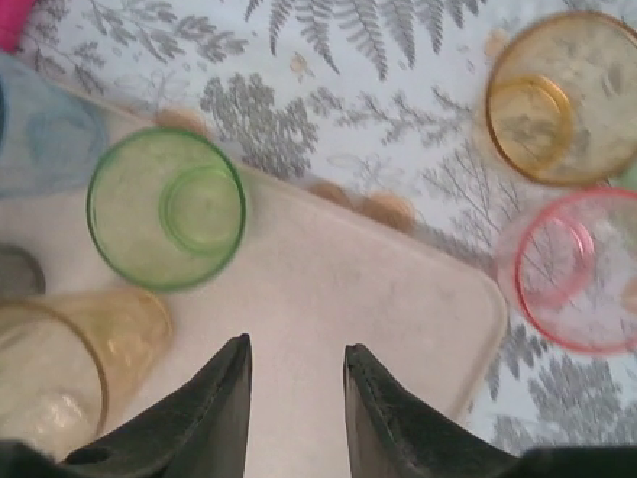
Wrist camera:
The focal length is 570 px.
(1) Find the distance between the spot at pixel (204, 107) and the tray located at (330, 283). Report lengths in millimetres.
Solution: about 142 millimetres
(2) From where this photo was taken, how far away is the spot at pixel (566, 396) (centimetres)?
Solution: about 37.7 centimetres
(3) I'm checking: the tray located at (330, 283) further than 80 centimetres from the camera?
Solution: no
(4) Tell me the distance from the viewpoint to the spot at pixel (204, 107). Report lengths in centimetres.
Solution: about 38.0 centimetres
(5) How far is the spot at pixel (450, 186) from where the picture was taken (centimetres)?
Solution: about 37.5 centimetres
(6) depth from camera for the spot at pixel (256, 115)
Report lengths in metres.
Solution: about 0.378 metres
